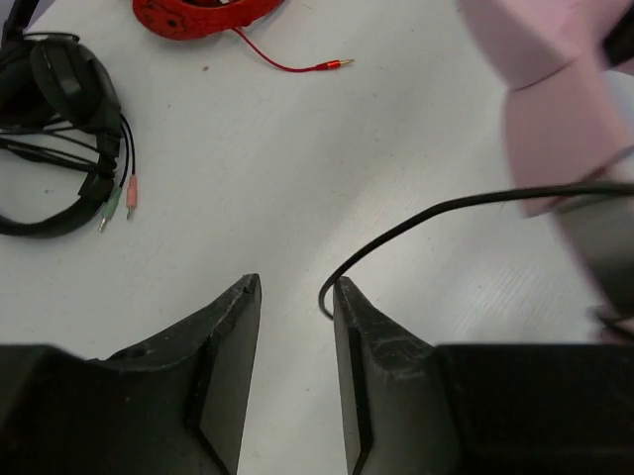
To push the headband located at (555, 89) away from the red plug located at (338, 63), should I put my hand on the right or left side of the headband located at (555, 89), as seen from the camera? Left
Cutting a taut straight cable from the camera to each object, which object, the red plug located at (338, 63) or the headband located at (555, 89), gets the shorter cable? The headband
Which of the red plug located at (338, 63) or the headband located at (555, 89) would a ball rolled straight from the camera at constant speed hit first, if aimed at each in turn? The headband
If the robot was trying to centre the headband located at (555, 89), did its aim overshoot to the right? No
